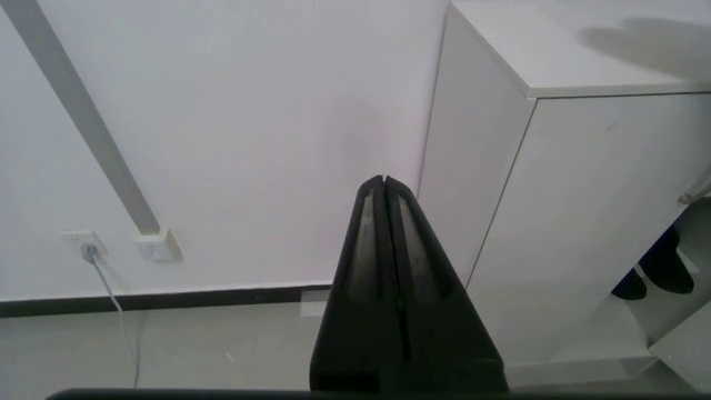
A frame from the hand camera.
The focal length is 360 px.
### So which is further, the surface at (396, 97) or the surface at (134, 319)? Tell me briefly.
The surface at (134, 319) is the farther one.

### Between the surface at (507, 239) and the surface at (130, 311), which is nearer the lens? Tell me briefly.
The surface at (507, 239) is nearer.

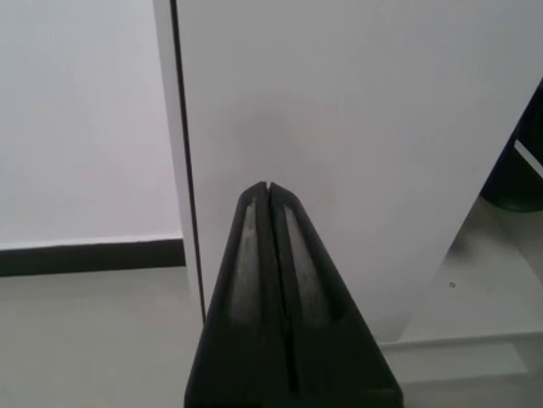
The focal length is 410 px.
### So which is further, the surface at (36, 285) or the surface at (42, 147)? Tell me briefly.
The surface at (36, 285) is the farther one.

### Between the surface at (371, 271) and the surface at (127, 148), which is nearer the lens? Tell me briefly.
The surface at (371, 271) is nearer.

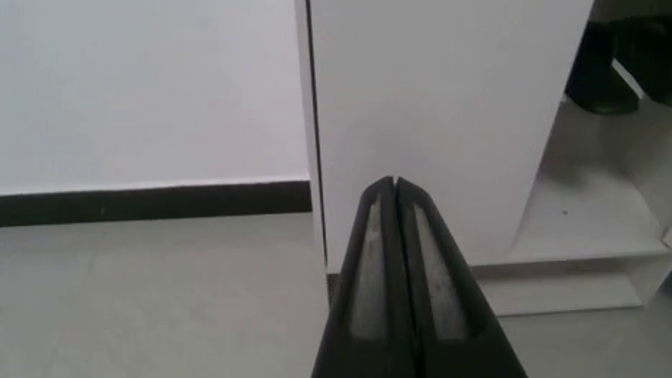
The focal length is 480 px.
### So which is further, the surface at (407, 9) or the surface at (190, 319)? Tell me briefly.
The surface at (190, 319) is the farther one.

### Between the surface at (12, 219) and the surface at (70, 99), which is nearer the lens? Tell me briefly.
The surface at (70, 99) is nearer.

